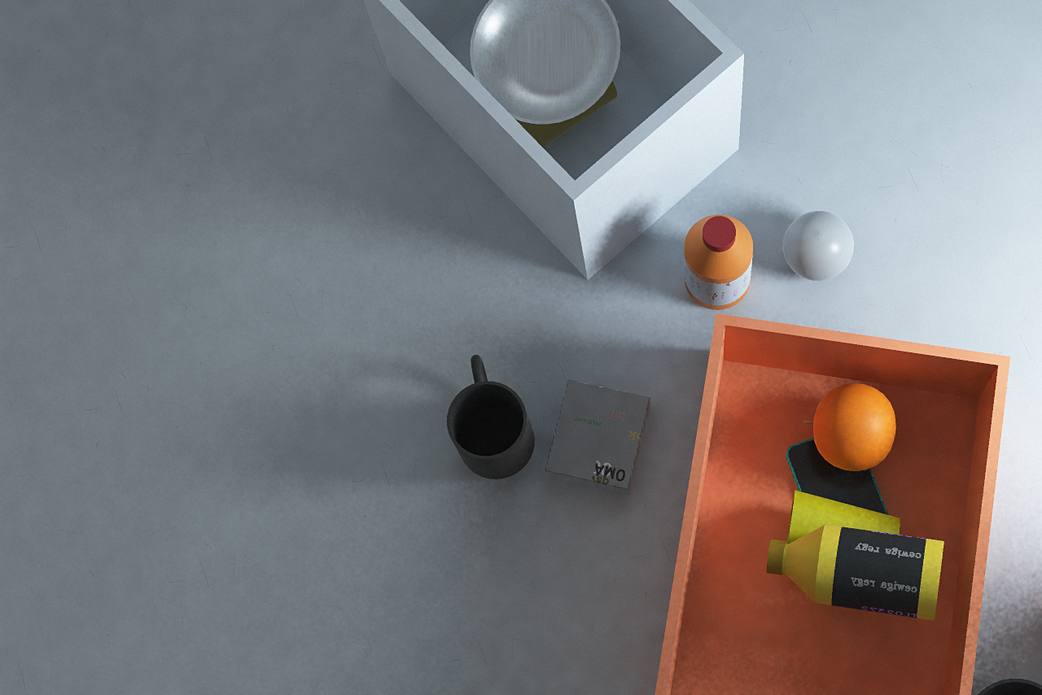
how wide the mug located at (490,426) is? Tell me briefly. The true width of the mug located at (490,426) is 0.1m.
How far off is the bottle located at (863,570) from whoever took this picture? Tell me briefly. Along the camera's viewing axis, the bottle located at (863,570) is 1.6m out.
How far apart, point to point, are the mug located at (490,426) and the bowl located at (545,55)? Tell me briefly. The distance separating the mug located at (490,426) and the bowl located at (545,55) is roughly 0.4m.
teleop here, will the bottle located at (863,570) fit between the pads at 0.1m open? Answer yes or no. yes
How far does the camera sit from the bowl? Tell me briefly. The z-distance from the camera to the bowl is 1.7m.
